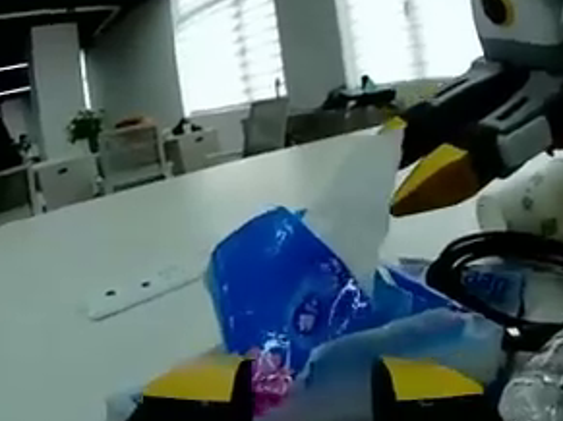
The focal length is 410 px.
Along the camera's viewing axis, the spot at pixel (266, 170) is 856 mm out.
A straight line from the spot at pixel (192, 284) to the spot at pixel (430, 51) would be 2436 mm long.
Of the spot at pixel (538, 253) and the spot at pixel (279, 387), the one farther from the camera is the spot at pixel (538, 253).
The spot at pixel (192, 284) sits 350 mm from the camera.
The estimated distance from the spot at pixel (266, 170) to the spot at pixel (215, 95) is 3354 mm.
